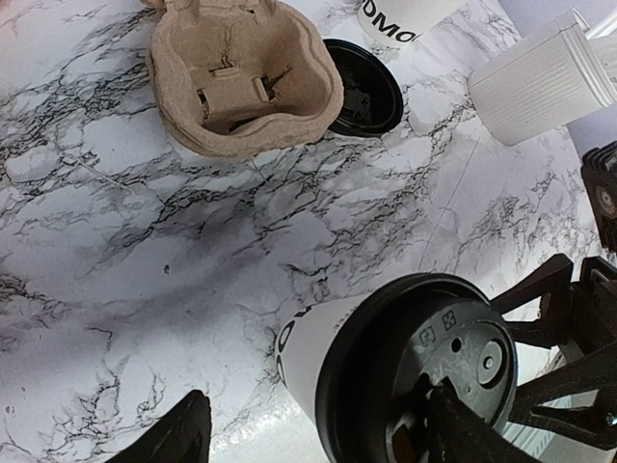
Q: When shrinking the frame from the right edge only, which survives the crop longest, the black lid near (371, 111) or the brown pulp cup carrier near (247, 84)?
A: the brown pulp cup carrier
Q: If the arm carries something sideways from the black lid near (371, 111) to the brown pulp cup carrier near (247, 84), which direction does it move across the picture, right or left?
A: left
